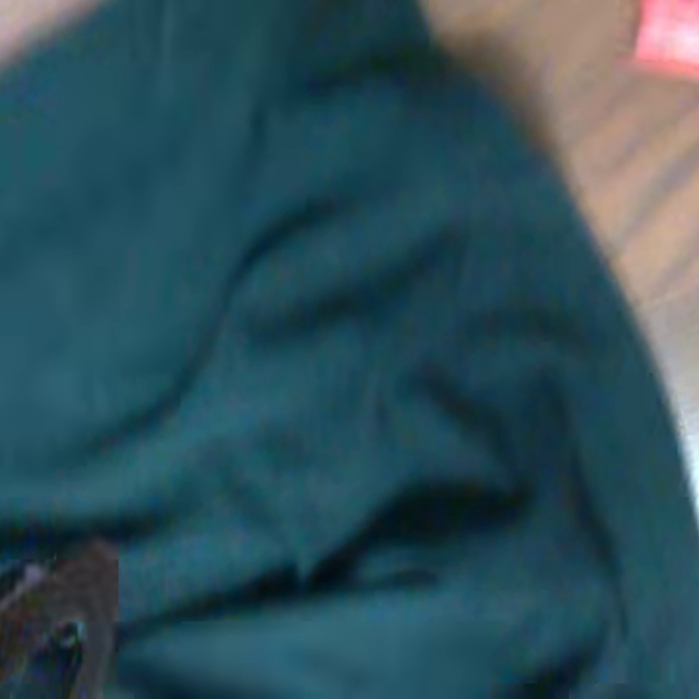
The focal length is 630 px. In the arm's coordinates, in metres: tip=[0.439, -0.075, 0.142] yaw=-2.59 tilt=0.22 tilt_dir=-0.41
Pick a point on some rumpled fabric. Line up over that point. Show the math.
Rumpled fabric: at (197, 350)
Where the gripper would land: (475, 340)
Gap right in the image ≈ -0.114 m
Gap up in the image ≈ -0.008 m
Image right, in the arm's axes = (cos(yaw), sin(yaw)) = (cos(-2.59), sin(-2.59)) = (-0.852, -0.524)
Image up, in the arm's axes = (-sin(yaw), cos(yaw)) = (0.524, -0.852)
Move = gap right × image right + gap up × image up = -0.114 × (-0.852, -0.524) + (-0.008) × (0.524, -0.852) = (0.093, 0.067) m
Target = tip + move = (0.439, -0.075) + (0.093, 0.067) = (0.532, -0.008) m
Distance to move = √(0.093² + 0.067²) = 0.115 m
Lined up to begin with (within 0.02 m)? 0.115 ≥ 0.02, so no
